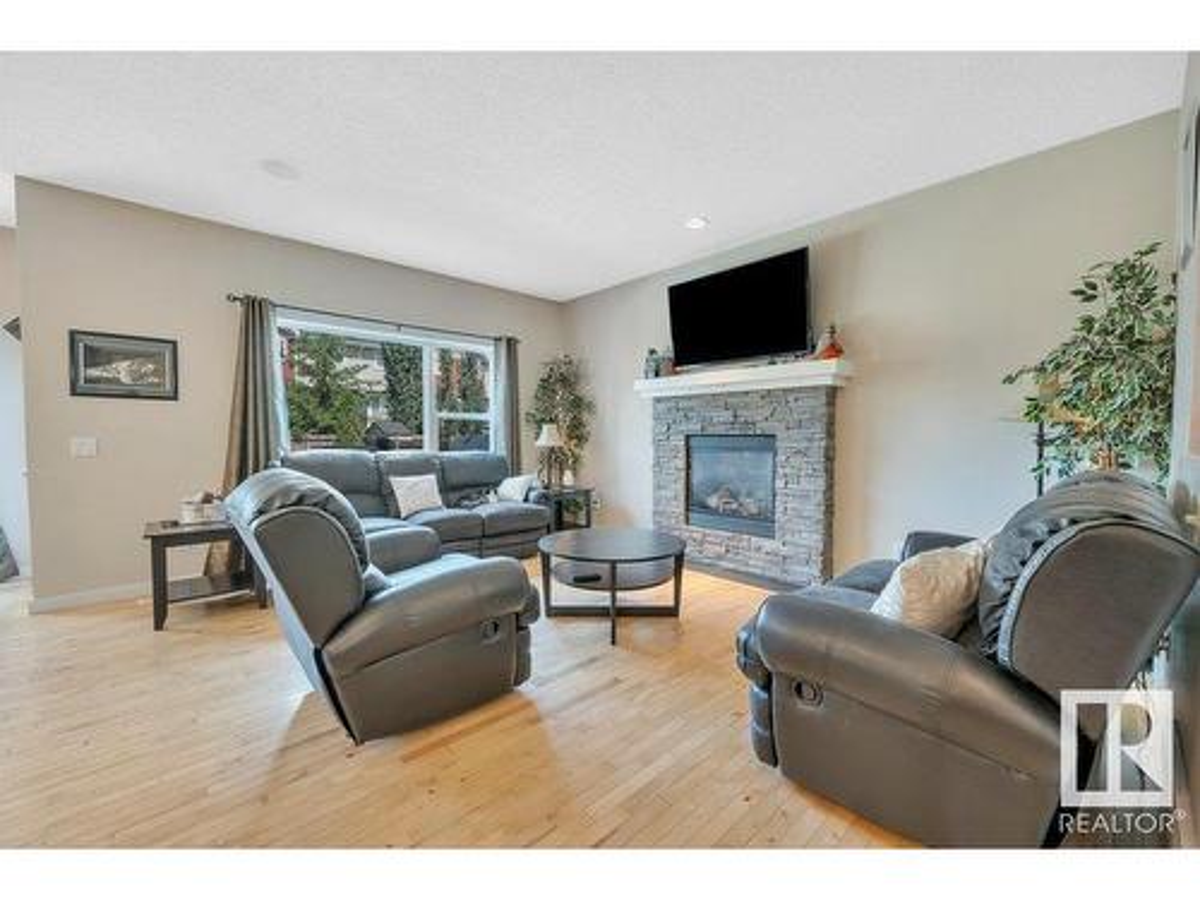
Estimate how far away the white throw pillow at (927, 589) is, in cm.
139.7
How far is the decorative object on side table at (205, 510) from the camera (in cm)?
317.4
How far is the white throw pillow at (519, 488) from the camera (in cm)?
459.0
